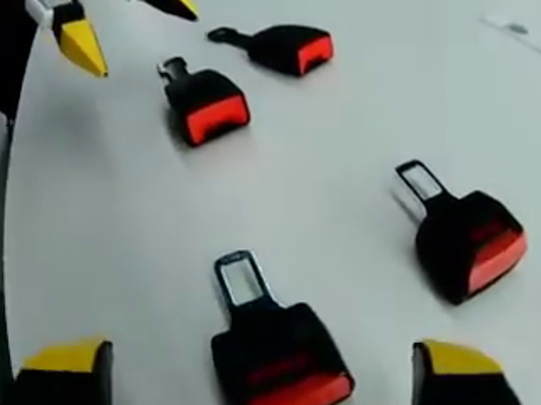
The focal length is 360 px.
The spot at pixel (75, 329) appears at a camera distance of 0.170 meters.
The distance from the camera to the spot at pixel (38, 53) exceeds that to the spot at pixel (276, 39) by 0.190 meters.
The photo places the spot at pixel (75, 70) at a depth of 0.391 meters.
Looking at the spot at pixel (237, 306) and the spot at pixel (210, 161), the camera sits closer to the spot at pixel (237, 306).
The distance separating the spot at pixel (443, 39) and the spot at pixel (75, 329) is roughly 0.426 meters.
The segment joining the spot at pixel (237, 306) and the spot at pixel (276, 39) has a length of 0.234 meters.
